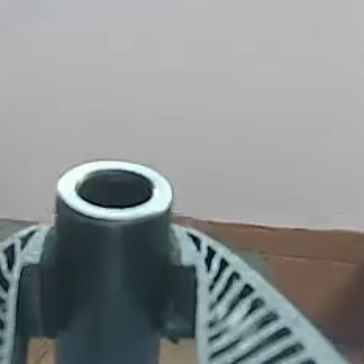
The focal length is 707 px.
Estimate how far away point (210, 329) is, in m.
0.099
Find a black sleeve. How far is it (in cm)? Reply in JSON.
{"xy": [110, 269], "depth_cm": 11.0}
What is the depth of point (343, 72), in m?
0.442
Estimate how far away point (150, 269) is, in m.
0.112
